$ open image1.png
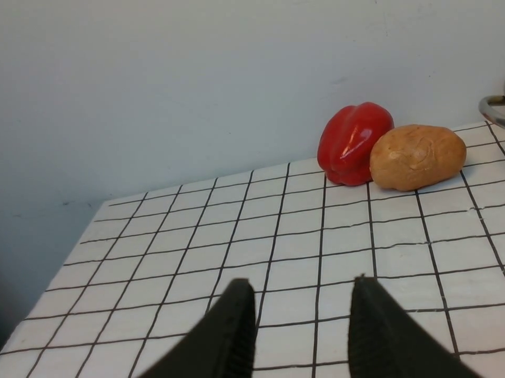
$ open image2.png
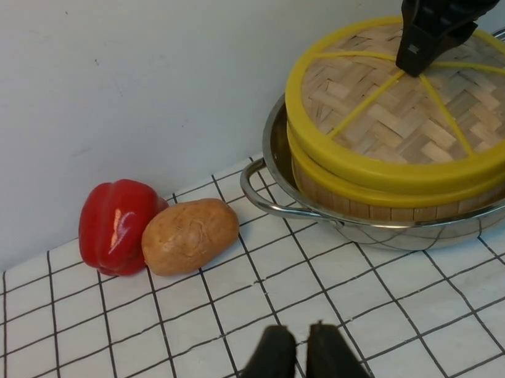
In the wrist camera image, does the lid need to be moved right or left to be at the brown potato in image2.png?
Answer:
left
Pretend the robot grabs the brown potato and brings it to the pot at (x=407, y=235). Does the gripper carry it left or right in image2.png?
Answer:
right
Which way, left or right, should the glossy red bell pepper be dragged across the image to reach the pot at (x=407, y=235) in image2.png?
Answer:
right
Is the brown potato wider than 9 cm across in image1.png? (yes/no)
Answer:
no
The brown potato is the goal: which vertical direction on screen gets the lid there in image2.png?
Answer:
down
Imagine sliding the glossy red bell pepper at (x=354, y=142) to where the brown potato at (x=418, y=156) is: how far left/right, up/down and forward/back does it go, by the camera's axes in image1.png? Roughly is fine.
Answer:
right by 5 cm; down by 2 cm; back by 4 cm
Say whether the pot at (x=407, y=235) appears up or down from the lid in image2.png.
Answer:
down
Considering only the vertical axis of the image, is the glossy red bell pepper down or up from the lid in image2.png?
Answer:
down
